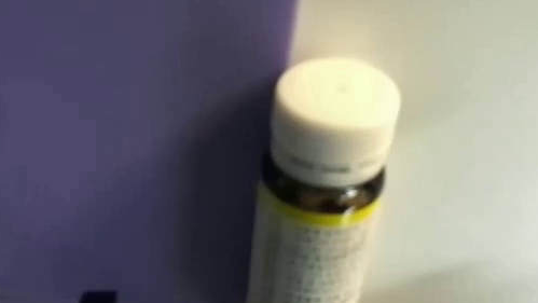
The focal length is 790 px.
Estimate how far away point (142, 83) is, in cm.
15.6
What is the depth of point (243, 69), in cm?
15.4
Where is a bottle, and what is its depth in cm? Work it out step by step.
Pixel: (338, 100)
Edges: (257, 214), (372, 237)
Span in the image = sqrt((372 - 257)**2 + (237 - 214)**2) = 117 px
Actual span ~ 2.3 cm
Depth = focal length * actual span / span in the image = 790 * 2.3 / 117 = 15.5 cm
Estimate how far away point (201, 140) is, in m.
0.17
